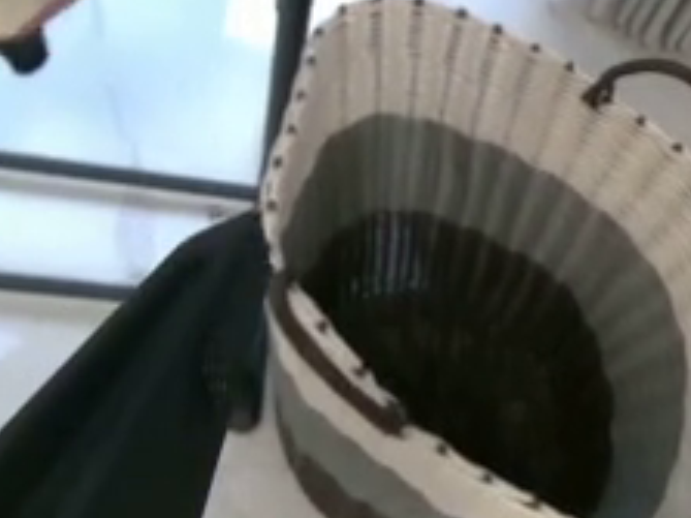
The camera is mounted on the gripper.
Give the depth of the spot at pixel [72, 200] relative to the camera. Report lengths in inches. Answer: Close to 47.7 in.
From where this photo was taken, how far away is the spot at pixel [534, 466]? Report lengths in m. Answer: About 1.069 m.
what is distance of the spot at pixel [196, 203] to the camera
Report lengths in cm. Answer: Somewhere near 122.9 cm.
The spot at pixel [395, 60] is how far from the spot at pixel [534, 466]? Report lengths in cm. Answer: The distance is about 46.1 cm.
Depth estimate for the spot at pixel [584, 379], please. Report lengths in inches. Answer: Depth: 40.9 in.
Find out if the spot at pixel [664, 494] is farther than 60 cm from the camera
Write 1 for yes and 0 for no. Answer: 1
